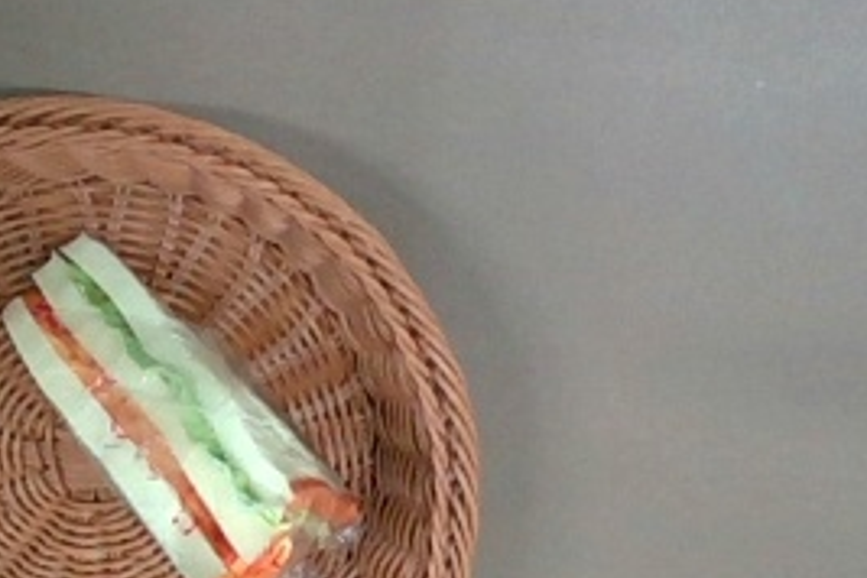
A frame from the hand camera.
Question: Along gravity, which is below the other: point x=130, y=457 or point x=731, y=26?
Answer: Point x=731, y=26

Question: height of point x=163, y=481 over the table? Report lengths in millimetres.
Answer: 112 mm

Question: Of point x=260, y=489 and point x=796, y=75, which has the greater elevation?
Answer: Point x=260, y=489

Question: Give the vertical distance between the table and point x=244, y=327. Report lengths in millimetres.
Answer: 17 mm

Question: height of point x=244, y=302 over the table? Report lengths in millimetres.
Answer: 17 mm

